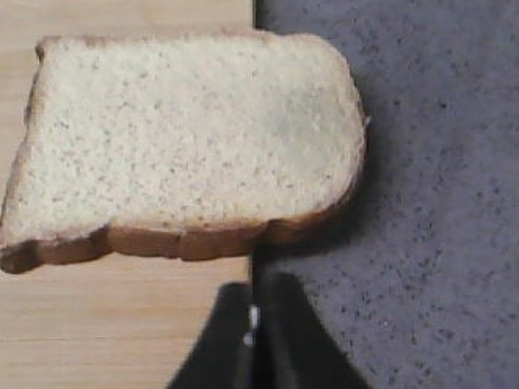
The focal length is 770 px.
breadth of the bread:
13.6 cm
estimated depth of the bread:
30.2 cm
